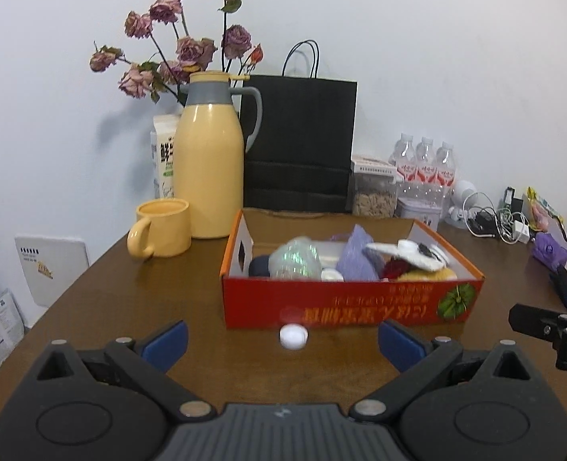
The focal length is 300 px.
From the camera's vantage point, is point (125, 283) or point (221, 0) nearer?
point (125, 283)

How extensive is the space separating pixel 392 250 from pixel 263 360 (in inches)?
8.80

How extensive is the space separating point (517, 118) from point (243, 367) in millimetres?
1010

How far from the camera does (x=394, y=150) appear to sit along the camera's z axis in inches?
29.14

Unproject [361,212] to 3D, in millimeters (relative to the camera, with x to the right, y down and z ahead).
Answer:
(180, -43, 676)

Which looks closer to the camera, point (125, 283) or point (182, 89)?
point (125, 283)

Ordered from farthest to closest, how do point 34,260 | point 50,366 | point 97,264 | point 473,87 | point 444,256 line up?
point 34,260
point 473,87
point 97,264
point 444,256
point 50,366

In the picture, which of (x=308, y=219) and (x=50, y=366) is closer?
(x=50, y=366)

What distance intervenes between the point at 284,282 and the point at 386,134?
0.595m

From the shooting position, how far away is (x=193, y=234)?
0.547m

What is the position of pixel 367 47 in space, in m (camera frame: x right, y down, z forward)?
(0.214, -0.475, 0.647)

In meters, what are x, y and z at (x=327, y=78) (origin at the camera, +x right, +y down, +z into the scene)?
(0.111, -0.388, 0.683)

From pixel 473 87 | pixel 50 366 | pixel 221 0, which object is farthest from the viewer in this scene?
pixel 473 87

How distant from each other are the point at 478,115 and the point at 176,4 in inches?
32.19

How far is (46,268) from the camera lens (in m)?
0.889

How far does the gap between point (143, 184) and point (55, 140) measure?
0.382m

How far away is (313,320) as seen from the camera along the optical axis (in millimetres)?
321

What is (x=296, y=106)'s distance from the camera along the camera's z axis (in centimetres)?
61.7

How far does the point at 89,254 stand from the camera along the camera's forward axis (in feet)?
2.871

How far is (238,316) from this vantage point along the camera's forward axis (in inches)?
12.44

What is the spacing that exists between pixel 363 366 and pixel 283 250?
0.149 meters

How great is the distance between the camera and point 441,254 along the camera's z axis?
38.6 cm

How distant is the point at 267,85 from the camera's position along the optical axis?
23.89 inches
